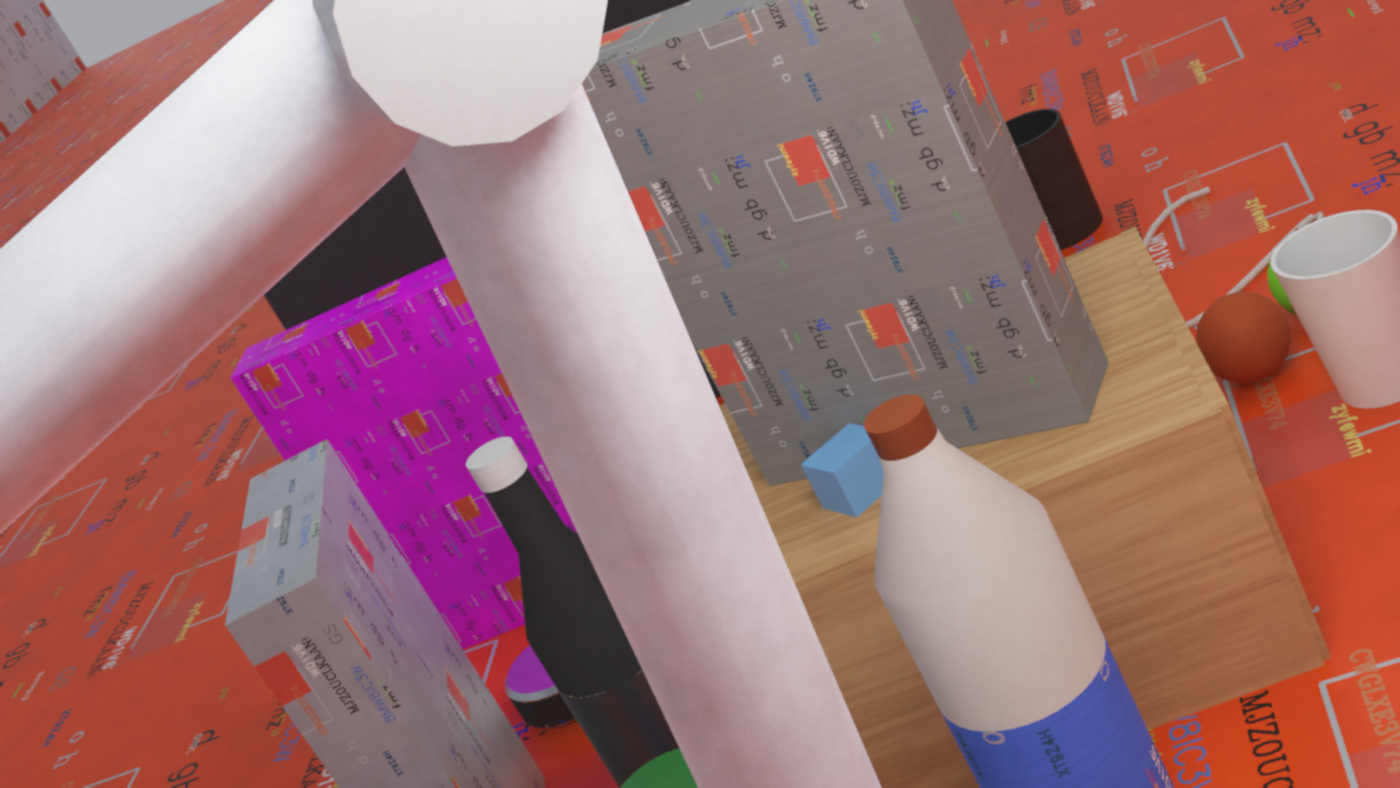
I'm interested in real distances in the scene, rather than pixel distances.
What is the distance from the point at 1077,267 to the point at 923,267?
225 mm

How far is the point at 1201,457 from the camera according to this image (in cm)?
101.5

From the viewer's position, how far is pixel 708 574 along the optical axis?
659mm

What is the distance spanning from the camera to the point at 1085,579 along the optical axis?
1.05m

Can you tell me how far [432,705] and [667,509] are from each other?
0.55 meters

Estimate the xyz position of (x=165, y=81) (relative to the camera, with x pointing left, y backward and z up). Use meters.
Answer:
(1.409, -5.011, 0.824)

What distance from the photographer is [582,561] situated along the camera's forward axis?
43.06 inches

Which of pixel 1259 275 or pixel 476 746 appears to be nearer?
pixel 476 746

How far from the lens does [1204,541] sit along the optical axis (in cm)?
103.8

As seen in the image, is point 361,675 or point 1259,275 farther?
point 1259,275

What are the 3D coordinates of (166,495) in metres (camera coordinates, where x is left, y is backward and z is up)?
(0.623, -2.220, -0.119)

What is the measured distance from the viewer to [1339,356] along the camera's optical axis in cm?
124.6

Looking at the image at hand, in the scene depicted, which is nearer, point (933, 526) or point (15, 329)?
point (15, 329)

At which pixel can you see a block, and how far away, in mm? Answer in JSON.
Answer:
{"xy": [846, 472], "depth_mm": 1075}

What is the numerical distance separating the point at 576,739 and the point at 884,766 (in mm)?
325

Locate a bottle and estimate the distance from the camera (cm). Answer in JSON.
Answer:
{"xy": [999, 619], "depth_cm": 87.0}

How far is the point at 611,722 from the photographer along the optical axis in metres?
1.11

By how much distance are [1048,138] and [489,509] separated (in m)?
0.58

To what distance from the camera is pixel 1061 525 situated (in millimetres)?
1035
